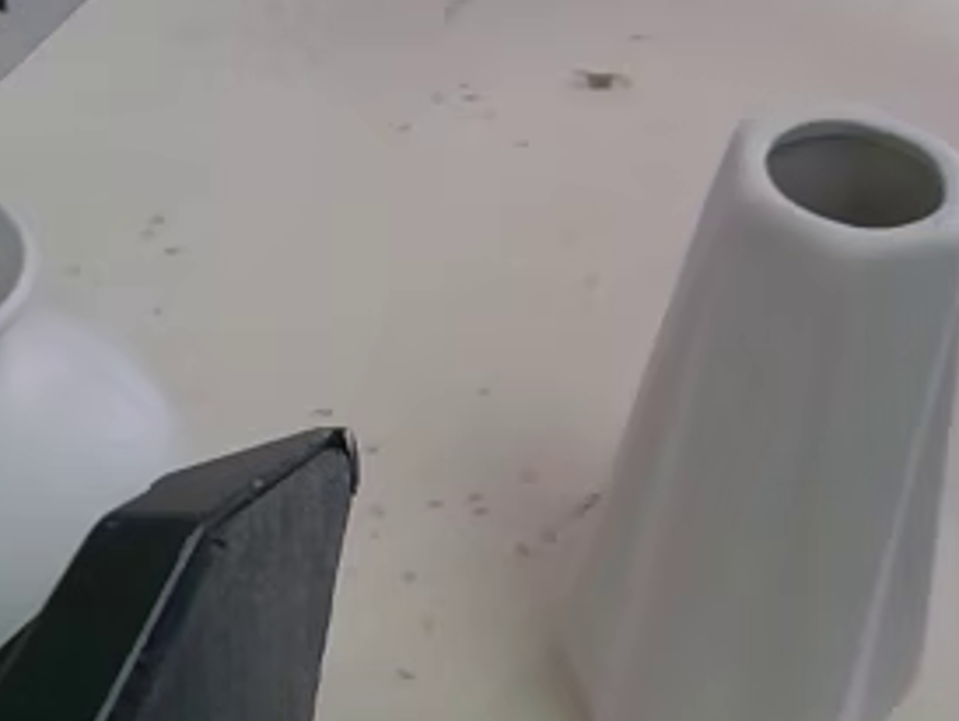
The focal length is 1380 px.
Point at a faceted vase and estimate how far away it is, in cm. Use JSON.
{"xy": [785, 477], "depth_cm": 23.0}
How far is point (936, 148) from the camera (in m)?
0.22
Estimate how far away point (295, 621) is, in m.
0.09
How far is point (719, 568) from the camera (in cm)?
24.2
